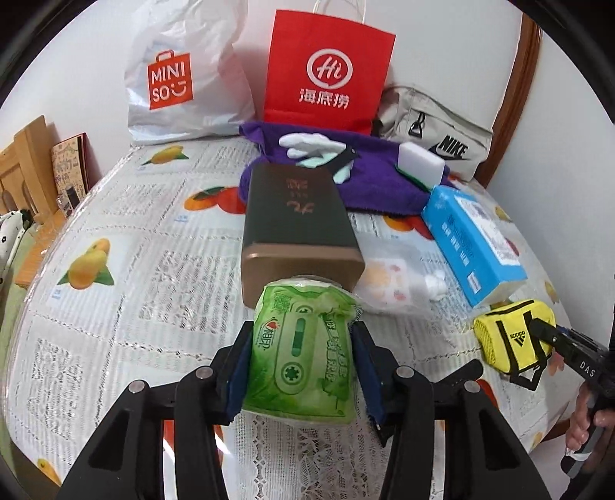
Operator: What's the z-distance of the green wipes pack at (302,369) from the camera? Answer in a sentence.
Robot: The green wipes pack at (302,369) is at a depth of 9 centimetres.
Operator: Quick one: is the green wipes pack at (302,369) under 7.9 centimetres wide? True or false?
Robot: true
